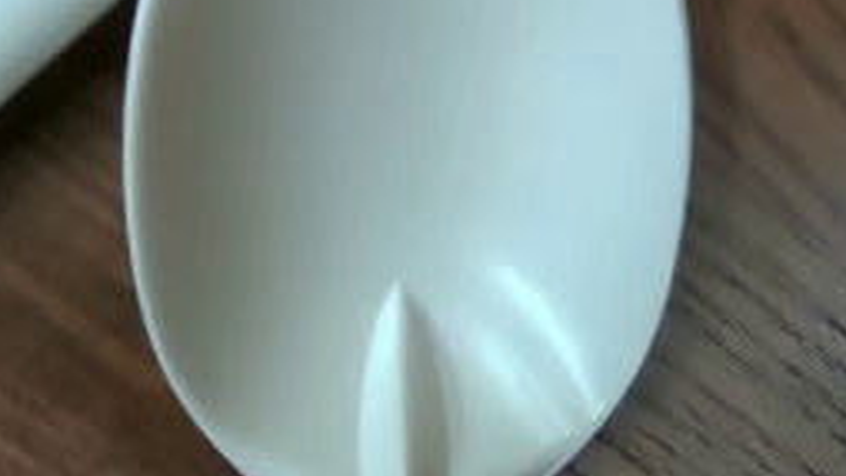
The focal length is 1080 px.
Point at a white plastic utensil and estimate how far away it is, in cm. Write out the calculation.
Location: (411, 91)
Edges: (131, 234), (677, 234)
Size in pixels = 677 - 131 = 546 px
Physical size ≈ 4.1 cm
Distance from the camera = focal length · physical size / size in pixels = 1080 · 4.1 / 546 = 8.1 cm
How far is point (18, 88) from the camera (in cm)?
7.9
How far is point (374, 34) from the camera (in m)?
0.077
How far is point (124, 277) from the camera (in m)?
0.085
